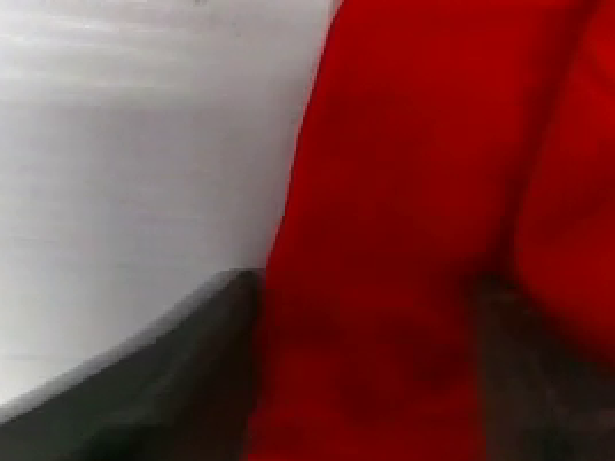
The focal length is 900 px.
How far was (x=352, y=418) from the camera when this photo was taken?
15.8 centimetres

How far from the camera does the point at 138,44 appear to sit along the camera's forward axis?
0.135 metres

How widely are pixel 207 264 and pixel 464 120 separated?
49 millimetres

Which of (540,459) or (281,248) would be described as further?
(281,248)

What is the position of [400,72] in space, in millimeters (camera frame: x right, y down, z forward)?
(14, -23, 130)

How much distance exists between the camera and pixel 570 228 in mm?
129

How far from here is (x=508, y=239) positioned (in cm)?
14.0

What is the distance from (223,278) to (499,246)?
0.046 metres

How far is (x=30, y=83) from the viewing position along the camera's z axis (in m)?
0.137

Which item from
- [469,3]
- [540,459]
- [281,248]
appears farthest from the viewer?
[281,248]

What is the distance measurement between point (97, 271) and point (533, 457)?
0.091 metres

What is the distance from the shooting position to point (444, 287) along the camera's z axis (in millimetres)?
147

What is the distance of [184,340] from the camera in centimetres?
11.1

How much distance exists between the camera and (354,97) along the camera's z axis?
0.133m

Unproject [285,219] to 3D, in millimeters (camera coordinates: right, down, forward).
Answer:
(-3, -2, 144)

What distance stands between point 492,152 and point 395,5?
2.7 centimetres

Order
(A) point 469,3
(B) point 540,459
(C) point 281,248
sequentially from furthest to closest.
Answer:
(C) point 281,248 > (A) point 469,3 > (B) point 540,459

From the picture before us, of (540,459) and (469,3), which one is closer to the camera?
(540,459)

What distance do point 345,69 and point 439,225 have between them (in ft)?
0.094

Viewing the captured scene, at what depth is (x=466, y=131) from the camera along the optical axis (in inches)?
5.24

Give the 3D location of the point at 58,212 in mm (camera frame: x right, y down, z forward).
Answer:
(-39, -3, 146)

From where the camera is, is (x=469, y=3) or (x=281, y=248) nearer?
(x=469, y=3)

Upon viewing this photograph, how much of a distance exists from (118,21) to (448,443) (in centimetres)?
9.1
